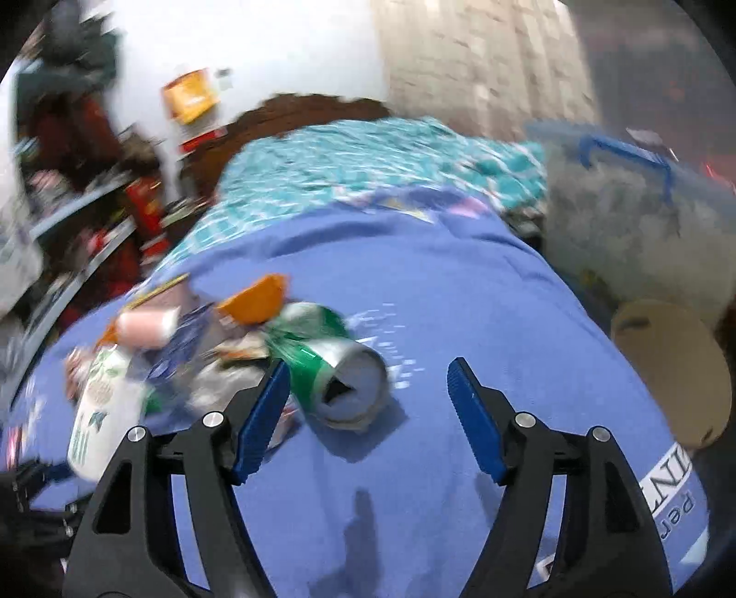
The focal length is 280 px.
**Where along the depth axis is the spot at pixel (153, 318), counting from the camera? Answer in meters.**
approximately 0.283 m

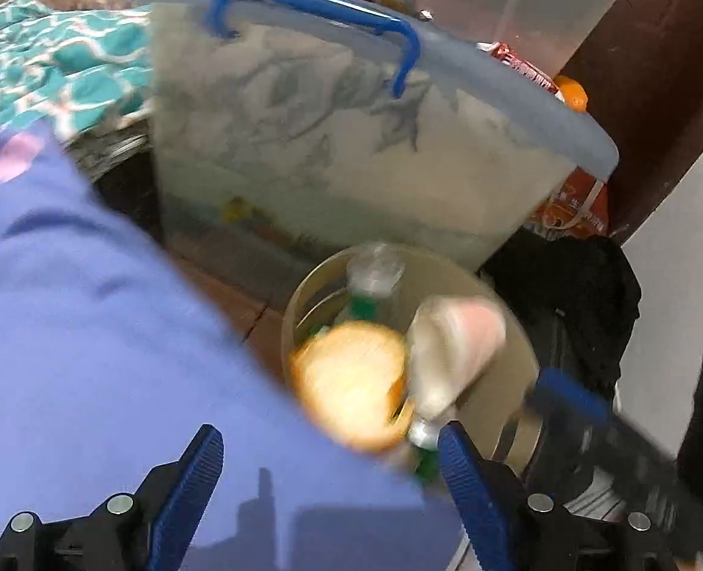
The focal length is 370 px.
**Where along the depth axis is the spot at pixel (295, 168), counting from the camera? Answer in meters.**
approximately 0.315 m

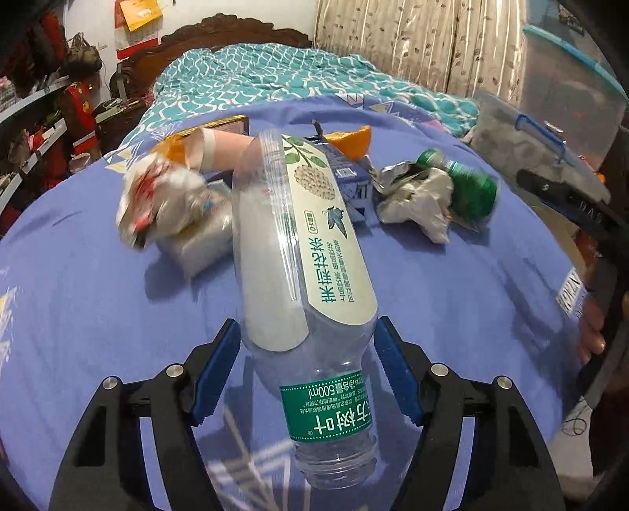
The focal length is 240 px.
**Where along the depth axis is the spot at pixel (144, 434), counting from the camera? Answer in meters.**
approximately 0.095 m

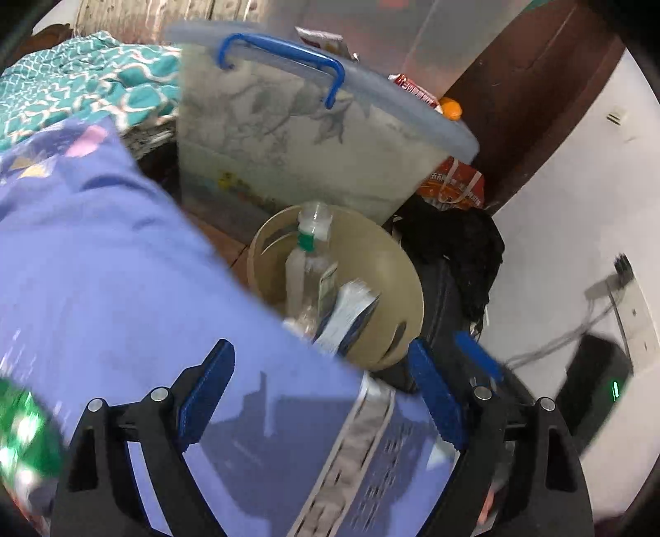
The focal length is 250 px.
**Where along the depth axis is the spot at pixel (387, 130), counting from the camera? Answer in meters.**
approximately 0.238 m

